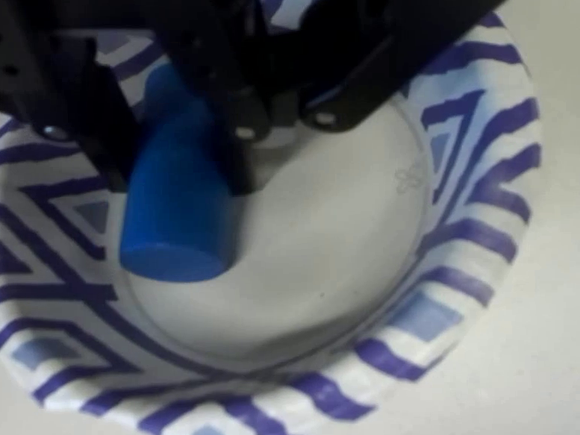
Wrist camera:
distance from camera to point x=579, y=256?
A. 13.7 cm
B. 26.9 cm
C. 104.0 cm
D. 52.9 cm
A
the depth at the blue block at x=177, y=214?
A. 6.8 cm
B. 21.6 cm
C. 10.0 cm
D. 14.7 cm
D
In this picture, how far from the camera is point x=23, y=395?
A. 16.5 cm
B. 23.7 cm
A
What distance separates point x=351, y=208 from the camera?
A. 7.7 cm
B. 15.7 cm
B
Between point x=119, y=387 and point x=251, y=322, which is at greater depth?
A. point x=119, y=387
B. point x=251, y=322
B
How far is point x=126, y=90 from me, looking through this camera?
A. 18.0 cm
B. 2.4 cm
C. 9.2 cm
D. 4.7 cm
A
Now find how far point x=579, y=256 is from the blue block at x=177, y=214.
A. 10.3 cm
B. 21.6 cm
A
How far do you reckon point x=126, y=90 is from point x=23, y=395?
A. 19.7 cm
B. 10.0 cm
B
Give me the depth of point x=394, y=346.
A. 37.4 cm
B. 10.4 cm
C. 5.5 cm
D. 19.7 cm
B
